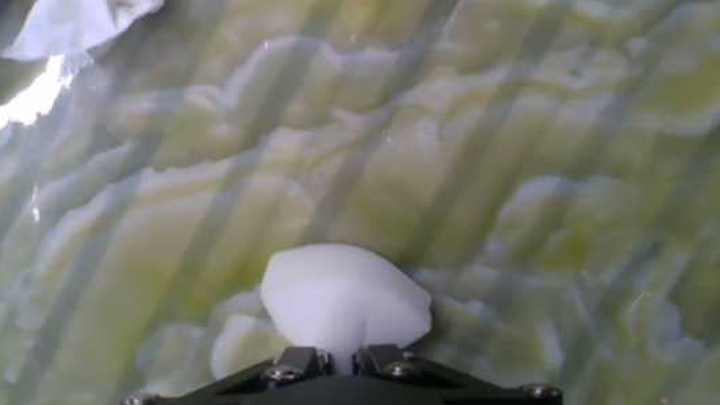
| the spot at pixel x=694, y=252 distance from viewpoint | 24.7cm |
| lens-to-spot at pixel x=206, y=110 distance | 24.6cm |
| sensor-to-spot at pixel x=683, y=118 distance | 23.8cm |
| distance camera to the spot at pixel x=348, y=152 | 24.6cm |
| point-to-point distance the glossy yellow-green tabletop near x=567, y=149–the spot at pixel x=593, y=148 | 1.0cm |
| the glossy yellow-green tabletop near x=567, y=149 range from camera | 24.2cm |
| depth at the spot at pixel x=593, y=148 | 24.2cm |
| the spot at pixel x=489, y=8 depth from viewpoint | 23.5cm |
